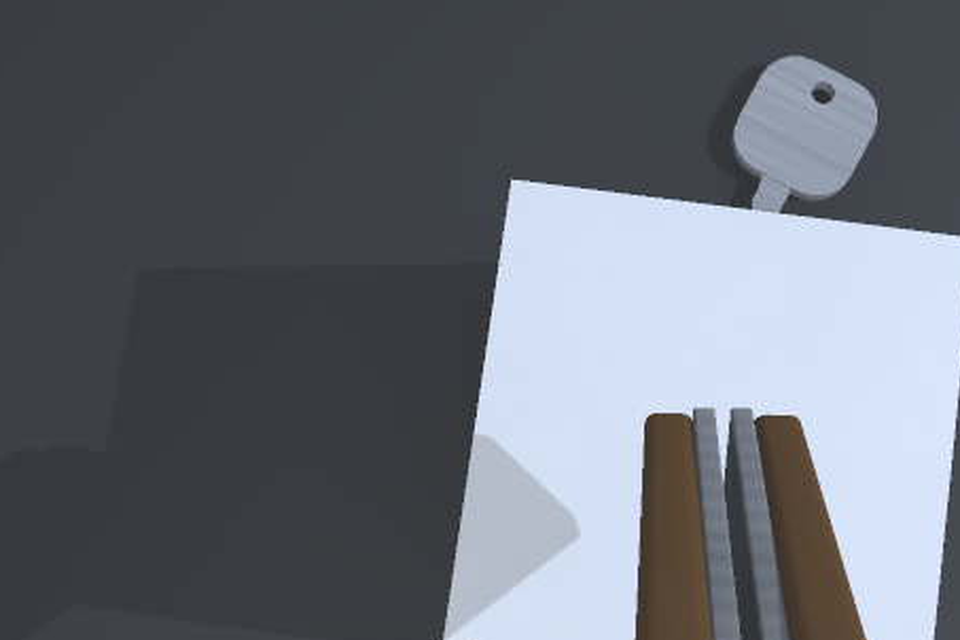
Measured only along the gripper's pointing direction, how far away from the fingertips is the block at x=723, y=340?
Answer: About 2.6 cm.
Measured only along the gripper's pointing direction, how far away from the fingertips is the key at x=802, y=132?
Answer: About 9.3 cm.
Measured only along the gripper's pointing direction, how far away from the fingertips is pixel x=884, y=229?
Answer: About 3.4 cm.
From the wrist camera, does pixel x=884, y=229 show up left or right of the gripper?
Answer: right
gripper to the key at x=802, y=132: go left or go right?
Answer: Right for the key at x=802, y=132.
